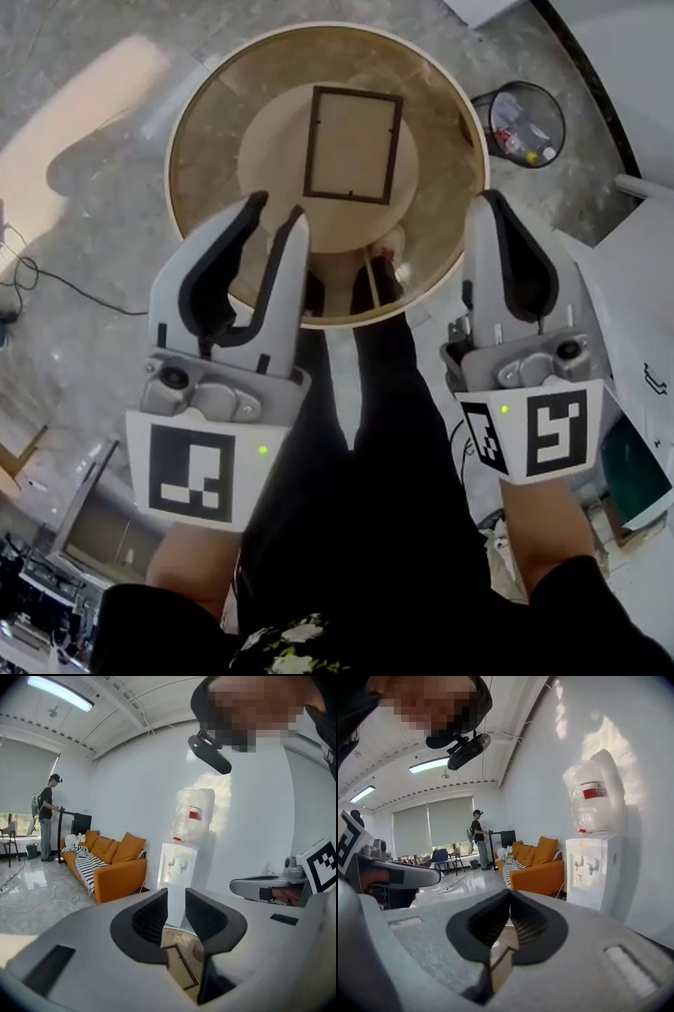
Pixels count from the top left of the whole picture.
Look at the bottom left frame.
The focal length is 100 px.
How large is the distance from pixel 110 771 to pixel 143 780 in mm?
1137

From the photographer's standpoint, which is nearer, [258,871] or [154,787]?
[258,871]

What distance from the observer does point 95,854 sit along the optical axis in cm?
136.9

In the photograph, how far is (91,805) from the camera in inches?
80.14

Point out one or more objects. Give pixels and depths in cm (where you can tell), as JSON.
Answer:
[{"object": "standing person", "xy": [46, 818]}, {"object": "water dispenser", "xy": [184, 853]}, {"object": "orange sofa", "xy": [113, 865], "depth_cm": 89.0}]

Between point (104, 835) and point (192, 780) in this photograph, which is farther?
point (104, 835)

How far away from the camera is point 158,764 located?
3.942 ft

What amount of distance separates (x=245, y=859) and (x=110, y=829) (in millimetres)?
2070

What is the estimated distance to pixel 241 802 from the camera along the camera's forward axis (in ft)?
2.665

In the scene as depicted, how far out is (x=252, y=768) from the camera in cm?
70.8

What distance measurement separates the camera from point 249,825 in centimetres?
79.7

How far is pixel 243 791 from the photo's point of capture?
0.792 metres

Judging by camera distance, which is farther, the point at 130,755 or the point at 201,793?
the point at 130,755

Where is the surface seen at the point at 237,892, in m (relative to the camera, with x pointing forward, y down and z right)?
(0.135, 0.082, 0.115)

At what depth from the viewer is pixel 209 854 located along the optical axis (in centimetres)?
99.5

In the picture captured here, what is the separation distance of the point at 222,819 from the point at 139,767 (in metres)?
1.514

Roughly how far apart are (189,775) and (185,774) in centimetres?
5.7

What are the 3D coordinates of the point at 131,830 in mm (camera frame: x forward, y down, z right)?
(1435, -199, -544)
